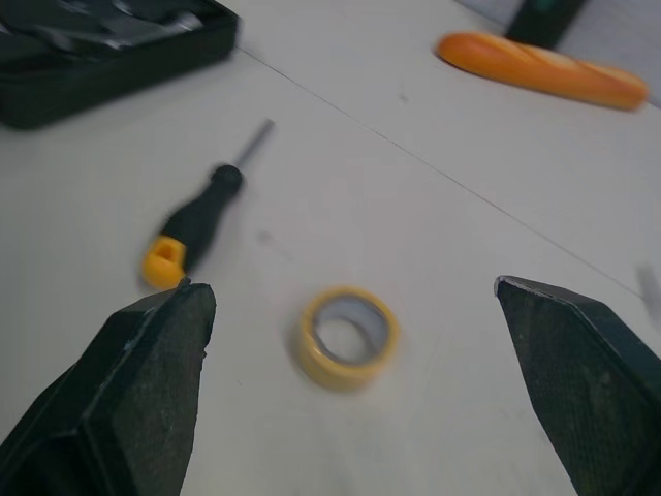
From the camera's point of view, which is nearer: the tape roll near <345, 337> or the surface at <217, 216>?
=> tape roll near <345, 337>
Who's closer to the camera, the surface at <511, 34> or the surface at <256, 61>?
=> surface at <256, 61>
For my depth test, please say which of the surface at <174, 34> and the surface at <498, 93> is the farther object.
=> surface at <498, 93>
